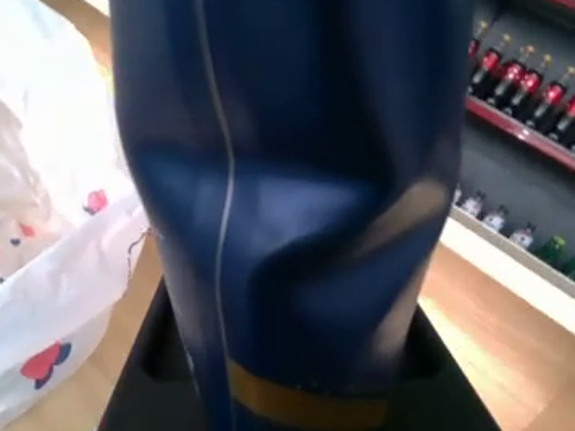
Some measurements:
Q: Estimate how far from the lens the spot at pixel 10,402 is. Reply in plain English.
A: The spot at pixel 10,402 sits 223 millimetres from the camera.
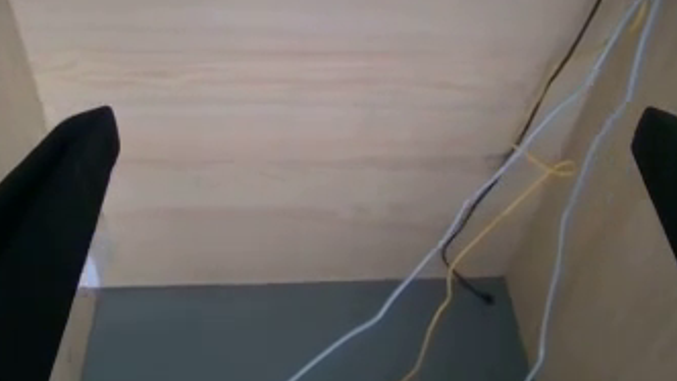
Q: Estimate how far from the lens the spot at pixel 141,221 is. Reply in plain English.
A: The spot at pixel 141,221 sits 1001 millimetres from the camera.
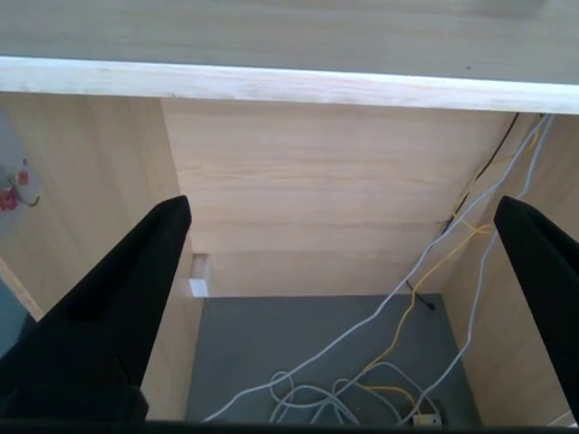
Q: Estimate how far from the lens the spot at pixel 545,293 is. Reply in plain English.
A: The spot at pixel 545,293 sits 99 millimetres from the camera.
